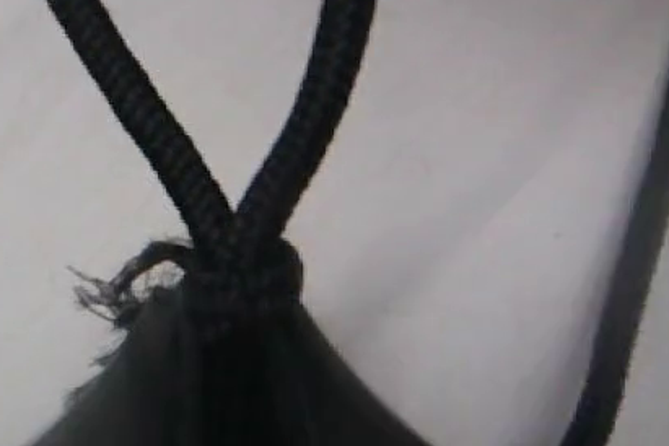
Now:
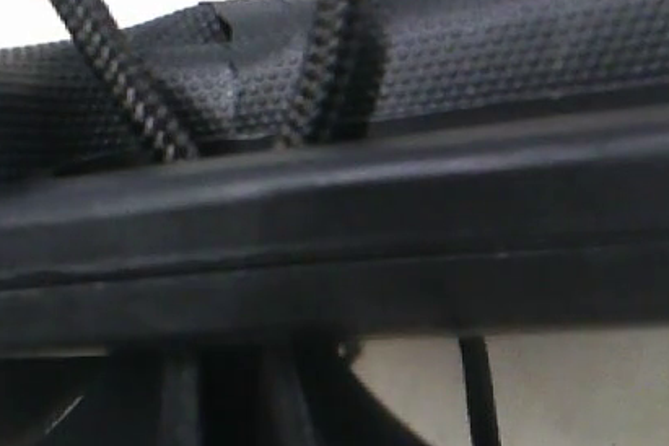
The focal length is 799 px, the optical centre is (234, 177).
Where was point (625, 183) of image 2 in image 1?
out of view
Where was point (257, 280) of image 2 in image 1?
moved
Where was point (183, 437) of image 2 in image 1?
on the gripper
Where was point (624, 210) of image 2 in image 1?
out of view
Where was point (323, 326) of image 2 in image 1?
moved
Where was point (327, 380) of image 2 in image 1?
on the gripper
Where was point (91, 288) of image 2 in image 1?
out of view
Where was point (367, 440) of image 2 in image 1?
on the gripper
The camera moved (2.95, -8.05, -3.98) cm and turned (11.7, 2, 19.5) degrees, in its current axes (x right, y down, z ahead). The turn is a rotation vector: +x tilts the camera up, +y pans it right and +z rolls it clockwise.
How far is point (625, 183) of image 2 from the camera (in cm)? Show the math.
Match in image 1: out of view, so can't triangulate
Estimated depth ≈ 7.2 cm
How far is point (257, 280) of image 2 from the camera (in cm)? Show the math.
Match in image 1: it moved, so can't triangulate
Estimated depth ≈ 8.3 cm
